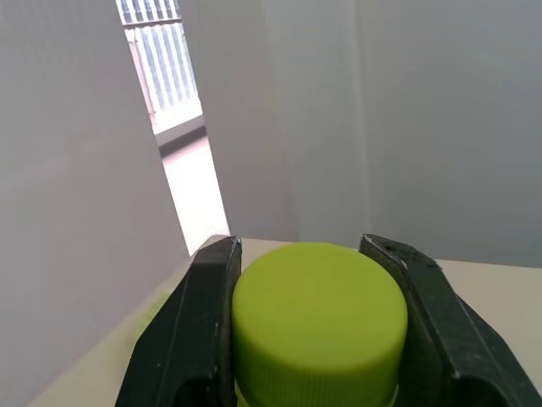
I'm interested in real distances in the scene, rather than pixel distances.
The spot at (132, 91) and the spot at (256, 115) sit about 24 cm from each other.
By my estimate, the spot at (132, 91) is 79 cm from the camera.
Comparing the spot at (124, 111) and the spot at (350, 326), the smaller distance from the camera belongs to the spot at (350, 326).
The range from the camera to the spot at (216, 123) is 88 cm.
